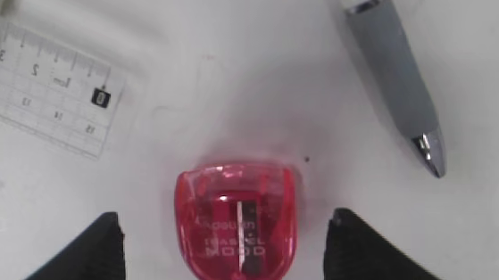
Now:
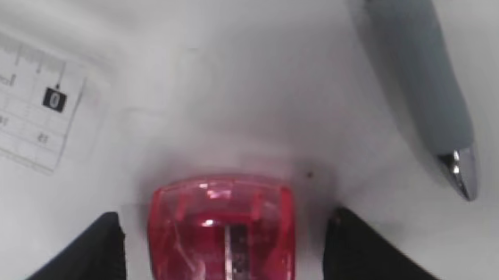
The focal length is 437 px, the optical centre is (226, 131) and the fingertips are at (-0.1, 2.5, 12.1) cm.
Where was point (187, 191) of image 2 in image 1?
[206, 172]
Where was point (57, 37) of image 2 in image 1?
[104, 47]
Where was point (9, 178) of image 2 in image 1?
[60, 165]
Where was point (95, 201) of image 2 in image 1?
[131, 184]
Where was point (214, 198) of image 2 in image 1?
[228, 177]
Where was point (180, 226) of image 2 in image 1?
[201, 200]
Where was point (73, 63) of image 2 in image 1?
[116, 69]
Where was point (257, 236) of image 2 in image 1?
[264, 208]
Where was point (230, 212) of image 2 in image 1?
[241, 188]
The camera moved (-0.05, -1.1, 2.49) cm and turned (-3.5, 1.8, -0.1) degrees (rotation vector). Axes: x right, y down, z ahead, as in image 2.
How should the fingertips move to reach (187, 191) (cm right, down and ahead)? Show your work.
Match in image 1: (206, 172)
Lens distortion: small
Without the rotation = (206, 172) rotated by (3.5, -1.8, 0.1) degrees = (192, 145)
Parallax in y = 145 - 191 = -46 px
Pixels from centre = 145 - 131 = 14 px
Depth = (focal length · move down - pixels from centre · move ahead) / parallax = (437 · (-1.1) - 14 · 2.49) / (-46) = (-480.7 - 34.86) / (-46) = -515.56 / (-46) = 11.2 cm
Right of the camera = (x - centre x) · depth / focal length = (187 - 226) · 11.2 / 437 = -1.0 cm
Down from the camera = (y - centre y) · depth / focal length = (191 - 131) · 11.2 / 437 = 1.5 cm
From the fingertips = (right, down, depth) - fingertips = (-1.0, 1.5, 11.2) - (-0.1, 2.5, 12.1) = (-0.9, -1.0, -0.9) cm
Is that point where the fingertips would close? maybe
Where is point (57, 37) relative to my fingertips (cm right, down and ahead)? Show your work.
Match in image 1: (104, 47)
Lens distortion: small
Without the rotation = (104, 47) rotated by (3.5, -1.8, 0.1) degrees = (87, 18)
Parallax in x = 87 - 57 = 30 px
Pixels from centre = 87 - 226 = -139 px
Depth = (focal length · move right - pixels from centre · move ahead) / parallax = (437 · (-0.05) - (-139) · 2.49) / 30 = (-21.85 - (-346.11)) / 30 = 324.26 / 30 = 10.8 cm
Right of the camera = (x - centre x) · depth / focal length = (57 - 226) · 10.8 / 437 = -4.2 cm
Down from the camera = (y - centre y) · depth / focal length = (37 - 131) · 10.8 / 437 = -2.3 cm
From the fingertips = (right, down, depth) - fingertips = (-4.2, -2.3, 10.8) - (-0.1, 2.5, 12.1) = (-4.1, -4.8, -1.3) cm
Is that point where the fingertips would close? no
